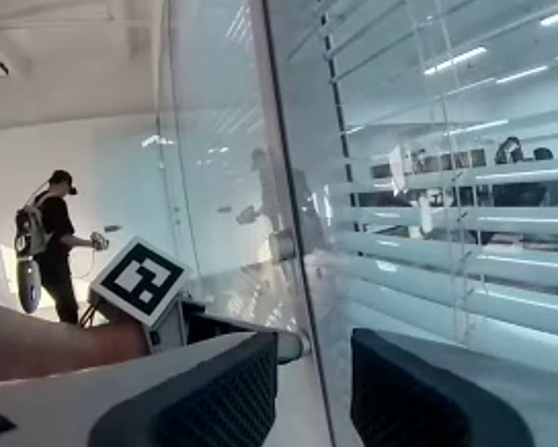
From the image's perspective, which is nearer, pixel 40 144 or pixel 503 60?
pixel 503 60

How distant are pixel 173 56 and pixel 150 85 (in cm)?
350.8

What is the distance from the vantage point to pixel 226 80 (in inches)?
17.67

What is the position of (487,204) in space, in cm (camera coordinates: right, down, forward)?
(10.1, -0.7, 13.1)

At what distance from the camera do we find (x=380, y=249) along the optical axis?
21.7 centimetres

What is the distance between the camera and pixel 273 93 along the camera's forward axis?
29.5cm

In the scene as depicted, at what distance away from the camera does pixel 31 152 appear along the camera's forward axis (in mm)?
3649

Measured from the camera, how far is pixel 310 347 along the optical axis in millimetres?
320

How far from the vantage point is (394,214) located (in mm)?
197

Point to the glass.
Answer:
(282, 72)

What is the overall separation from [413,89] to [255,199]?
0.284 meters

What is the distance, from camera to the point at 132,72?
4.045m

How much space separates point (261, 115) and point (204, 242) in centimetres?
77.6

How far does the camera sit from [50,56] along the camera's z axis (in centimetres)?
358.1

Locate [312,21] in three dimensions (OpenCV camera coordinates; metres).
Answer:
(0.026, -0.170, 0.228)

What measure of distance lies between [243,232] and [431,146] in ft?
1.292

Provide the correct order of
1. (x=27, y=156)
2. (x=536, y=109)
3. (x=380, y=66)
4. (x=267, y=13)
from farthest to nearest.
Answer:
1. (x=27, y=156)
2. (x=267, y=13)
3. (x=380, y=66)
4. (x=536, y=109)

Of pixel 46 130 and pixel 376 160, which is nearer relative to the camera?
pixel 376 160
